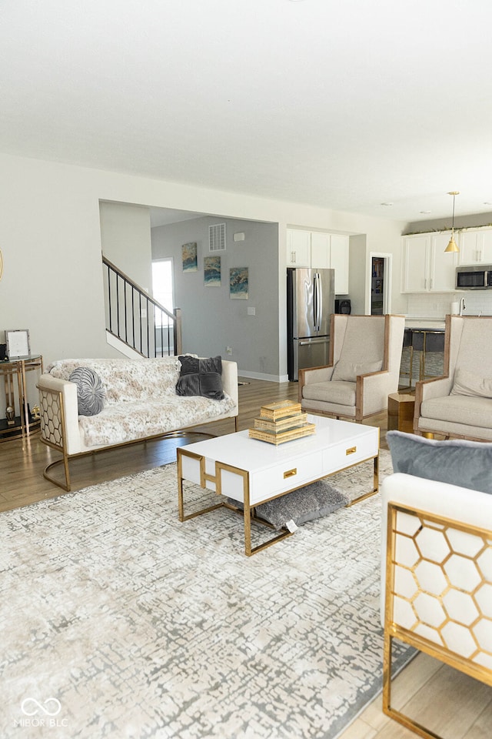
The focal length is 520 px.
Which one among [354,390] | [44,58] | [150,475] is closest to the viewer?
[44,58]

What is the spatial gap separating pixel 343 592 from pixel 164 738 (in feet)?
3.31

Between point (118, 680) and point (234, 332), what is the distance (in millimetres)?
7201

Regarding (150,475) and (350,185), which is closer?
(150,475)

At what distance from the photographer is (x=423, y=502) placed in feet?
4.90

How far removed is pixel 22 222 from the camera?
5.22 m

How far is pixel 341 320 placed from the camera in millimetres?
5473

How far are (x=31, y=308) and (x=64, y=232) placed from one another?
89 cm

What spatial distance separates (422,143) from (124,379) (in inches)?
140

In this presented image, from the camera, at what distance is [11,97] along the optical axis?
12.0 ft

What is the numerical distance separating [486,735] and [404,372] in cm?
617

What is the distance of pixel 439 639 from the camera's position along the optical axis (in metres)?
1.50

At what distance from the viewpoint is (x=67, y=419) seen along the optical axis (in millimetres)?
3525

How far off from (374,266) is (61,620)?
9.16 metres

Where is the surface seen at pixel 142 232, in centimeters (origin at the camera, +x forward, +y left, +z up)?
(749, 149, 198)

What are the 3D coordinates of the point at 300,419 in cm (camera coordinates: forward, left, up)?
(327, -34, -32)

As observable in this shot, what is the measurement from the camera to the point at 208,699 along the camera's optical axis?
1672mm

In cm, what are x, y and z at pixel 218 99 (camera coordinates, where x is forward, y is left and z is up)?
(372, 20, 193)

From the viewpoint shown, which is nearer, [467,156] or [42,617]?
[42,617]

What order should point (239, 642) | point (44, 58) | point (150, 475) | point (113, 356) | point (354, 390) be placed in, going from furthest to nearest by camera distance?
point (113, 356), point (354, 390), point (150, 475), point (44, 58), point (239, 642)

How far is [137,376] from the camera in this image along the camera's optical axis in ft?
15.0

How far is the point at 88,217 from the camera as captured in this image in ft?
18.7

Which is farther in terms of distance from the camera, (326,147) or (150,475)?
(326,147)
